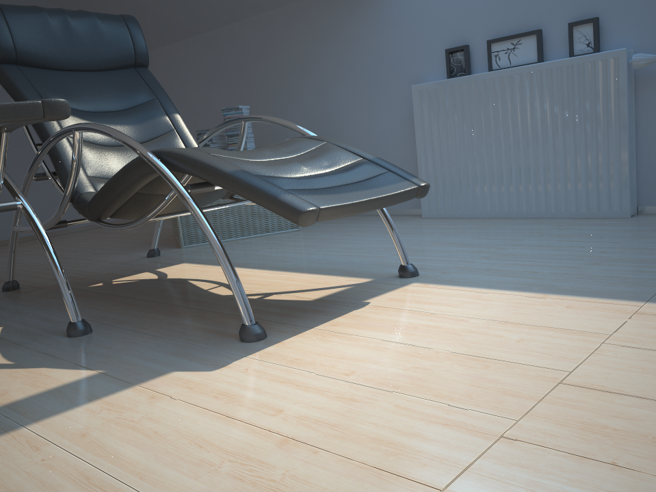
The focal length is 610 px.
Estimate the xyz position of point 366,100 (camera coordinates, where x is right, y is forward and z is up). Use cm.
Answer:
(25, 400, 96)

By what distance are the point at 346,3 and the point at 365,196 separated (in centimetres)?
259

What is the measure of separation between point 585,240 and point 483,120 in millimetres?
1079

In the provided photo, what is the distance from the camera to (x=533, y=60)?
3.17m

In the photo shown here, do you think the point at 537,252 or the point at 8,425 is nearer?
the point at 8,425

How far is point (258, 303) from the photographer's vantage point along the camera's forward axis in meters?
2.07

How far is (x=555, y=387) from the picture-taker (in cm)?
116

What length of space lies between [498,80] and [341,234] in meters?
1.19

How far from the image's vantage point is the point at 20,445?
46.3 inches

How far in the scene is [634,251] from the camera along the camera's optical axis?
7.31ft

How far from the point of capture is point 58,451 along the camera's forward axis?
44.5 inches

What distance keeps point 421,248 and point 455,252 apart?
0.70 feet

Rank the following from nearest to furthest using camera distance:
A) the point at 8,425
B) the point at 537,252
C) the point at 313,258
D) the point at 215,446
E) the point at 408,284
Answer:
the point at 215,446, the point at 8,425, the point at 408,284, the point at 537,252, the point at 313,258

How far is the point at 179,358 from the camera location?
1.59m

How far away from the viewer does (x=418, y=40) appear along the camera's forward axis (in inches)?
144

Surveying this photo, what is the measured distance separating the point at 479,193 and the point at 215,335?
2.14 metres

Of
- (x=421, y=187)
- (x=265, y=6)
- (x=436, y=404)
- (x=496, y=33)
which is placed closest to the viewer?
(x=436, y=404)

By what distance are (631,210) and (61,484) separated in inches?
110

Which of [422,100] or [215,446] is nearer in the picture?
[215,446]

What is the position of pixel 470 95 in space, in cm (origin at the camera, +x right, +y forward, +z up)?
(79, 336, 83)

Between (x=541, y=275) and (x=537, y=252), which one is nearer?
(x=541, y=275)

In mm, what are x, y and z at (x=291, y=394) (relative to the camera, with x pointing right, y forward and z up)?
(-76, 1272, -312)

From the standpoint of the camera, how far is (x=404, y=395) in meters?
1.20
